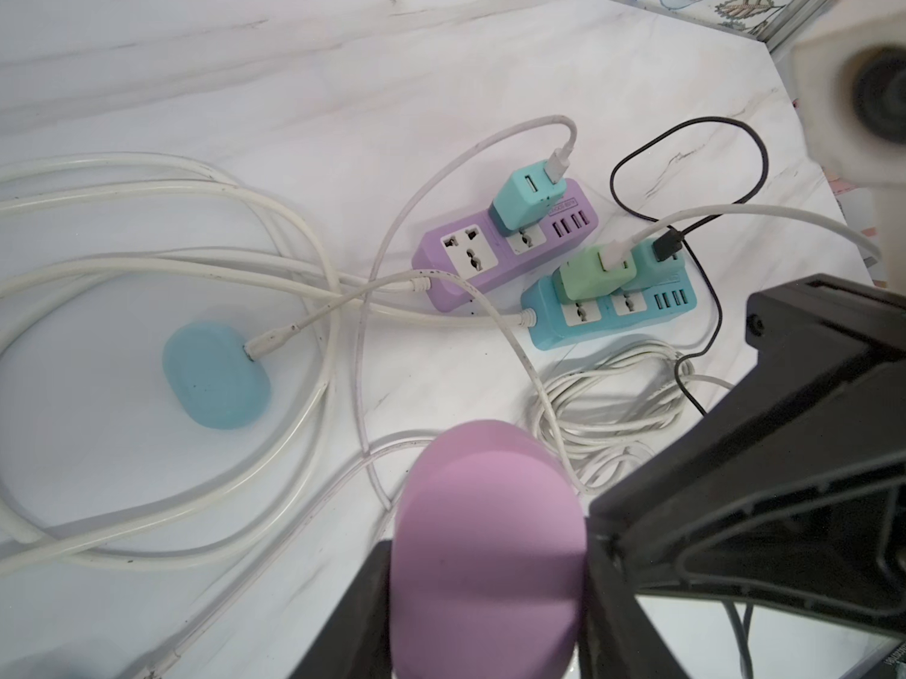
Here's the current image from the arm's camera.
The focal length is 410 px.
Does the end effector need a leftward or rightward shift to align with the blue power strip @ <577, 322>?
right

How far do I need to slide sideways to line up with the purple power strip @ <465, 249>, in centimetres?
left by 1.7 centimetres

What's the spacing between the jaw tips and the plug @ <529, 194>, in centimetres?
roughly 22.3 centimetres

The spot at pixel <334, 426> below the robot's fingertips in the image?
no

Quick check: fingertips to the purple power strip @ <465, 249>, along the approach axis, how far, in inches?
roughly 8.8 inches

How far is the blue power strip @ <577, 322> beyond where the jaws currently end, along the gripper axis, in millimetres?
roughly 216 millimetres

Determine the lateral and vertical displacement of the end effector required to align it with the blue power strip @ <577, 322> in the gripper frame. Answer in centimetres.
right by 6.6 centimetres, then down by 4.3 centimetres

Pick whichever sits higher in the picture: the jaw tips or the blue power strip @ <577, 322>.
the blue power strip @ <577, 322>

